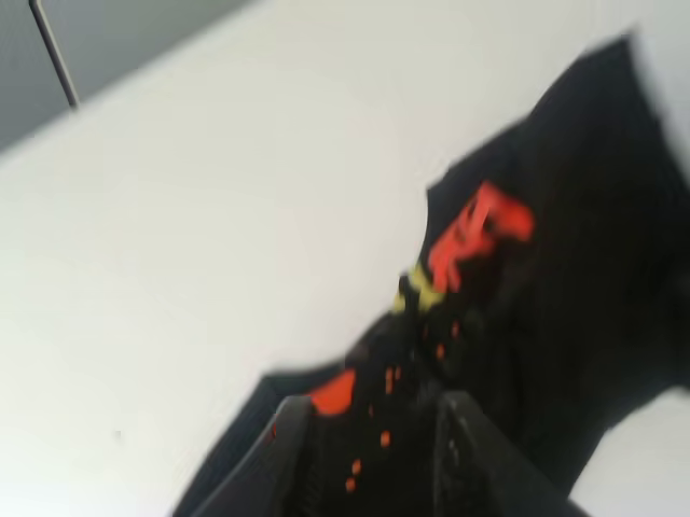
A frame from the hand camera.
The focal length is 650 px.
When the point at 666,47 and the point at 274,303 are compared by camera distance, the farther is the point at 666,47.
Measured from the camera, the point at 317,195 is 15.4 in away.
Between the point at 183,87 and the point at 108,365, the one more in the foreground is the point at 108,365.
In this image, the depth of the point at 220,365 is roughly 13.7 in.
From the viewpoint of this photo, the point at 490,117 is 16.7 in away.
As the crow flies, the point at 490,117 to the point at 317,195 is 5.0 in.
